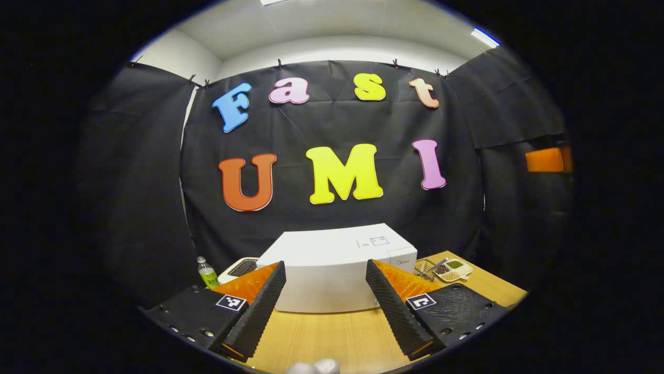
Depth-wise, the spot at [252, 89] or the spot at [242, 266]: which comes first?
spot at [242, 266]

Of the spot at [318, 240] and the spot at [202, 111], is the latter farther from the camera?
Yes

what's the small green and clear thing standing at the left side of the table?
a bottle

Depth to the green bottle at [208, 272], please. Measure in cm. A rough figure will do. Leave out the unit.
36

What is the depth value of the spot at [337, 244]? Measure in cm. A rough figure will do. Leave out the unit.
43

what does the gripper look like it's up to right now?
it's held open in front of a white box-shaped object on a table, but the exact task isn't clear.

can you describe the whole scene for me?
it's a fisheye view of a wooden table with a big white boxy object in the middle, a small bottle on the left and a tray on the right. a black cloth hangs behind it with colorful letters spelling "fast umi". two black and orange gripper fingers reach in from the bottom.

